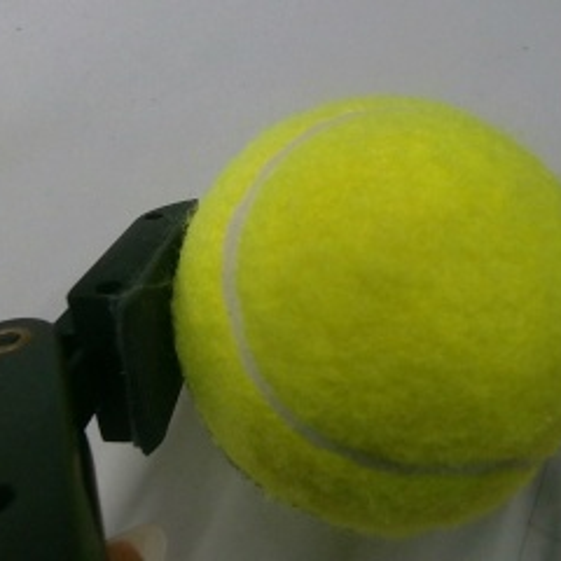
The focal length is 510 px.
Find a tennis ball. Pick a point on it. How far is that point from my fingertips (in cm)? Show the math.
Where the fingertips would meet: pixel (360, 258), depth ≈ 10.8 cm
Tennis ball: pixel (389, 284), depth ≈ 5.0 cm
Ahead = object depth - fingertip depth = 5.0 - 10.8 = -5.8 cm
Right of the fingertips ≈ 0.0 cm
Down from the fingertips ≈ 0.5 cm
Straight-line distance = √(ahead² + right² + down²) = √((-5.8)² + 0.0² + 0.5²) = 5.8 cm
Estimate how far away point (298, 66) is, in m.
0.152
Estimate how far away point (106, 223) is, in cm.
12.1
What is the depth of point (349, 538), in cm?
9.9
